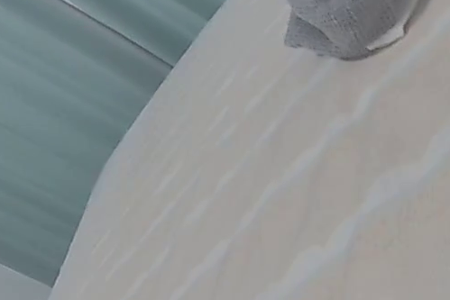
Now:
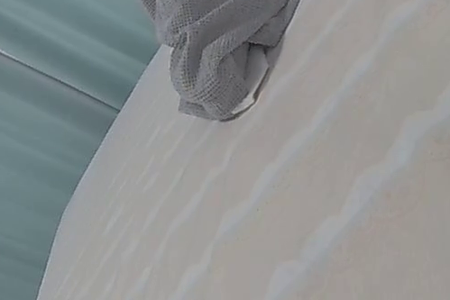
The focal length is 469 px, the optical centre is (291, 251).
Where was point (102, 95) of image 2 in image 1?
[153, 48]
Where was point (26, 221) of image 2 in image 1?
[61, 172]
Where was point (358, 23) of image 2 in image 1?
out of view
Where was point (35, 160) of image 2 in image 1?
[77, 110]
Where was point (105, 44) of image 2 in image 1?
out of view
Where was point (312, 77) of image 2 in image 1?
out of view
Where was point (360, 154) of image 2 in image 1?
out of view
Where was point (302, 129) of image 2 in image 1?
out of view
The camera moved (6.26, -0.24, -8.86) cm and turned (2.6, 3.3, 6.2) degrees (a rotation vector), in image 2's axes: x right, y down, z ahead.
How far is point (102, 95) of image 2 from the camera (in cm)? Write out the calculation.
Match in image 1: (153, 48)
Lens distortion: too large to triangulate
Depth by eye: about 160.5 cm
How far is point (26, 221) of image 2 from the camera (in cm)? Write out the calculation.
Match in image 1: (61, 172)
Lens distortion: too large to triangulate
Depth by eye: about 196.7 cm
